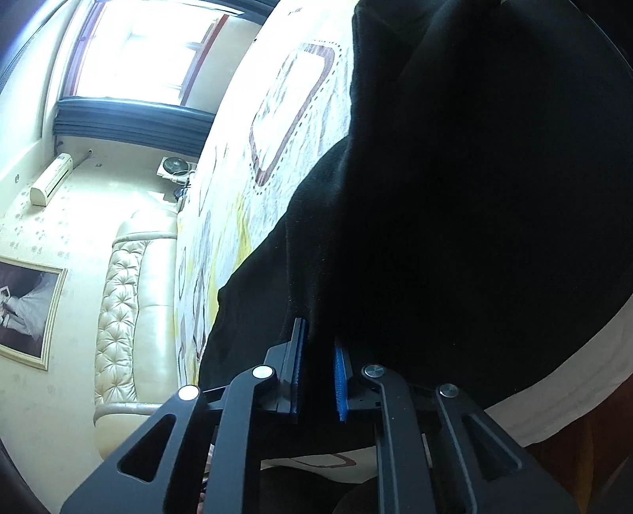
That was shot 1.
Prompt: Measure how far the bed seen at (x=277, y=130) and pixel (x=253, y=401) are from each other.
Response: 294 millimeters.

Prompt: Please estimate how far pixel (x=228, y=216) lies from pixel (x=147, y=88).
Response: 3066 millimeters.

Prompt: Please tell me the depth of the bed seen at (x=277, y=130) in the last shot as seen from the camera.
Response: 270 millimeters.

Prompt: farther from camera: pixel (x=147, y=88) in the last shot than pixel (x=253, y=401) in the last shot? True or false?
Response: True.

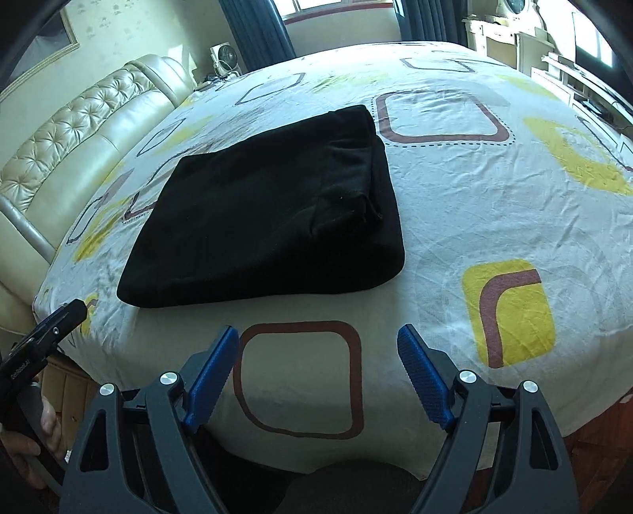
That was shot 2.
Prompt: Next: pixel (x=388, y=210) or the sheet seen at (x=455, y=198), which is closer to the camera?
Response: Pixel (x=388, y=210).

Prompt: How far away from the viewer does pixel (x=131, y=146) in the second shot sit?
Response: 906 millimeters.

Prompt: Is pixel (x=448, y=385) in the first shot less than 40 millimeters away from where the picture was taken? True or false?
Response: False.

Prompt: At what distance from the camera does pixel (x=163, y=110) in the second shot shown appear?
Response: 1085 millimeters.

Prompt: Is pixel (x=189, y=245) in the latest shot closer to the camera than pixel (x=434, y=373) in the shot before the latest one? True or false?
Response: False.

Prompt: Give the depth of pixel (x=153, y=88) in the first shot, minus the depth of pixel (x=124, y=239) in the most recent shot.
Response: 1458 millimeters.

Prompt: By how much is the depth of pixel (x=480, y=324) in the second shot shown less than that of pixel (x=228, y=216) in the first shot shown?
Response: 262 millimeters.

